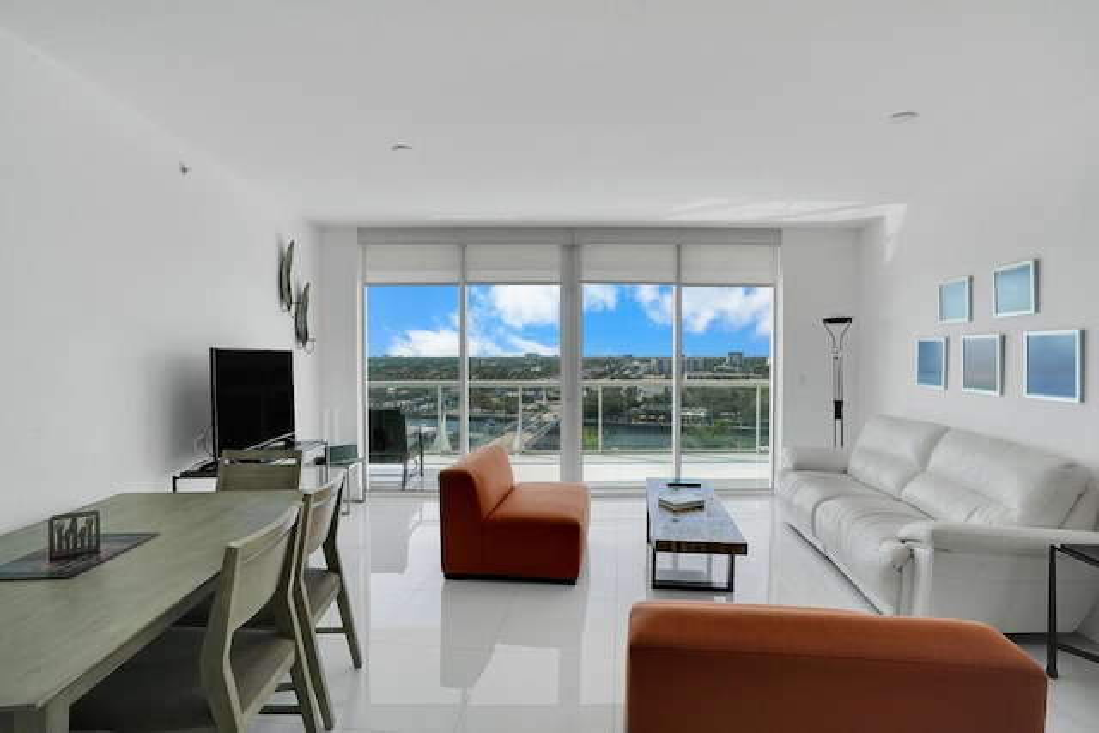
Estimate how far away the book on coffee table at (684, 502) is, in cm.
390.2
